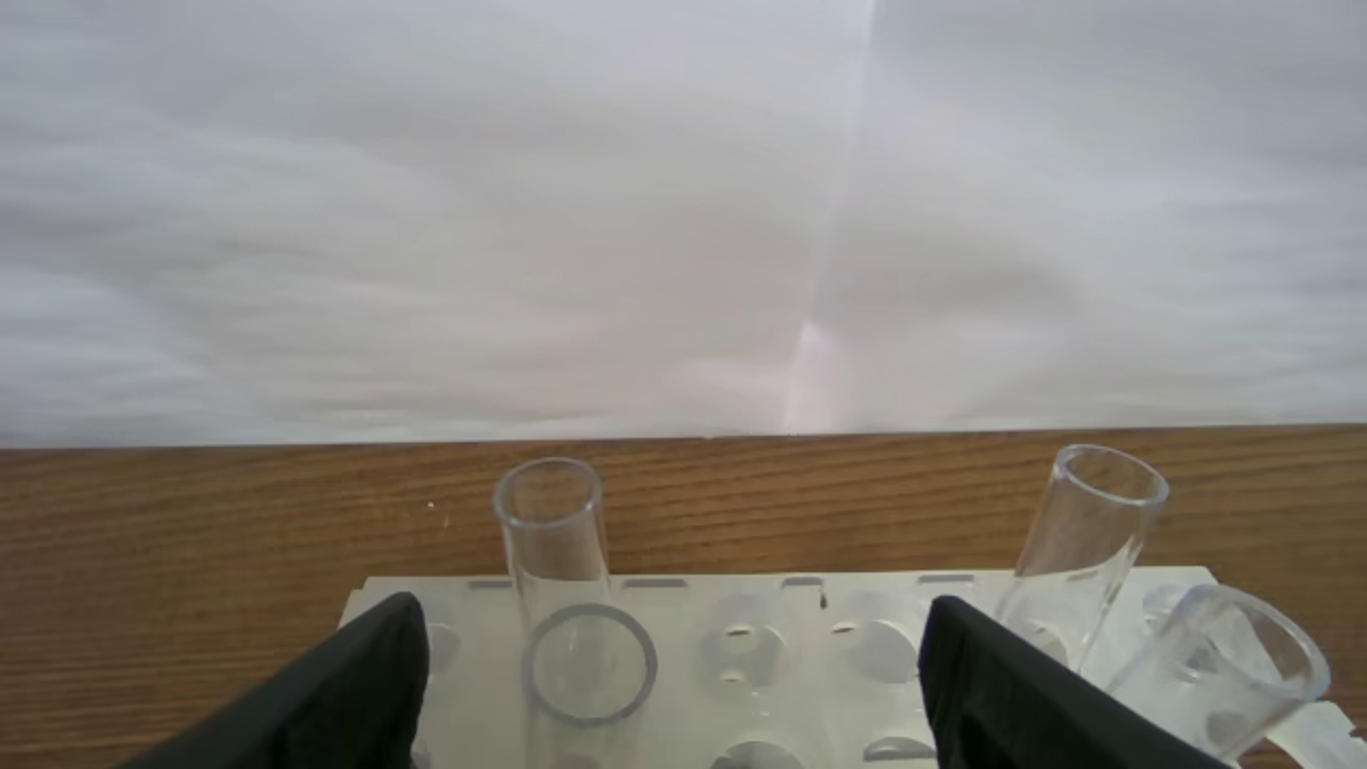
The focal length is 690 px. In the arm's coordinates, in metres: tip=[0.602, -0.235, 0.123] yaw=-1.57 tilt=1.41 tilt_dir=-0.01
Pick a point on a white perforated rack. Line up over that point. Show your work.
White perforated rack: at (812, 644)
Where the gripper would land: below the picture
Error right in the picture ≈ 0.027 m
Error up in the picture ≈ 0.023 m
Picture right, in the arm's axes = (cos(yaw), sin(yaw)) = (cos(-1.57), sin(-1.57)) = (0.001, -1.000)
Picture up, in the arm's axes = (-sin(yaw), cos(yaw)) = (1.000, 0.001)
Move = error right · picture right + error up · picture up = 0.027 · (0.001, -1.000) + 0.023 · (1.000, 0.001) = (0.023, -0.027) m
Target = tip + move = (0.602, -0.235) + (0.023, -0.027) = (0.625, -0.262) m
Length of the move = √(0.023² + (-0.027)²) = 0.035 m
Lined up already (within 0.02 m)? 0.035 ≥ 0.02, so no
